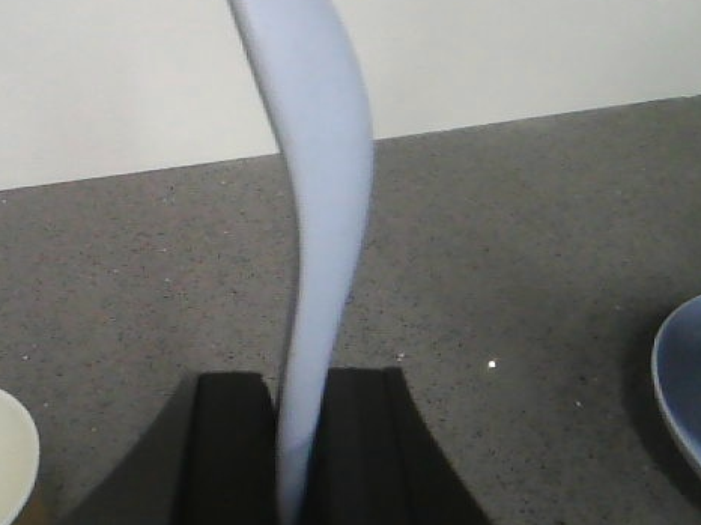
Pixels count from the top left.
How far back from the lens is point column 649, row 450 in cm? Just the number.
44.6

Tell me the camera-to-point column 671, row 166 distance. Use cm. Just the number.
69.6

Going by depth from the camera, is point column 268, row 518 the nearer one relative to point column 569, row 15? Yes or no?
Yes.

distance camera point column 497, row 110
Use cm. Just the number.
73.8

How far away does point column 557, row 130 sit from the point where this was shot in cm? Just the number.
74.0

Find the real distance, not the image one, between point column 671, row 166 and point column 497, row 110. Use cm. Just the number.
16.2

